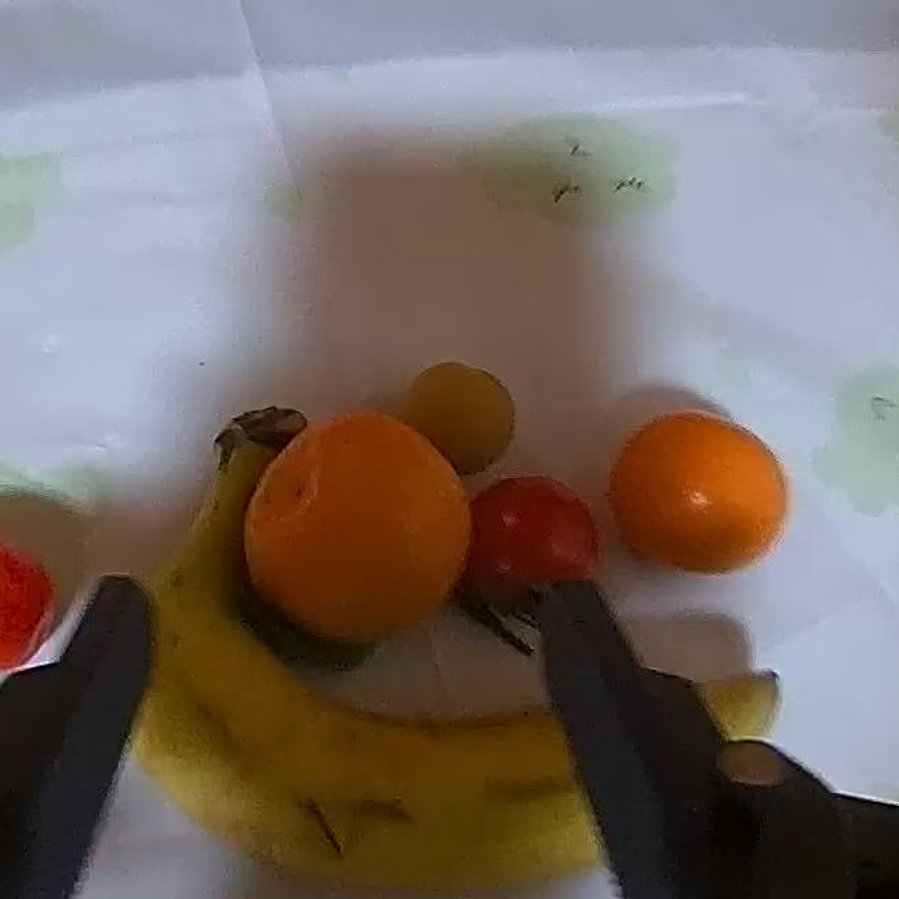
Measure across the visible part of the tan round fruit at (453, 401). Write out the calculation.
Real size ~ 2.4 cm
Edges: (421, 371), (505, 450)
Size in pixels = sqrt((505 - 421)**2 + (450 - 371)**2) = 115 px
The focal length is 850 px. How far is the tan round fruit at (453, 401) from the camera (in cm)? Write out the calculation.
Depth = focal length * real size / size in pixels = 850 * 2.4 / 115 = 17.7 cm
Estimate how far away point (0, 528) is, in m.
0.165
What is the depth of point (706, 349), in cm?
20.9
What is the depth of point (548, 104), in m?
0.251
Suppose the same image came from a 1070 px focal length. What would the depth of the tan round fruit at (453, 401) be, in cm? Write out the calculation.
Depth = focal length * real size / size in pixels = 1070 * 2.4 / 115 = 22.3 cm
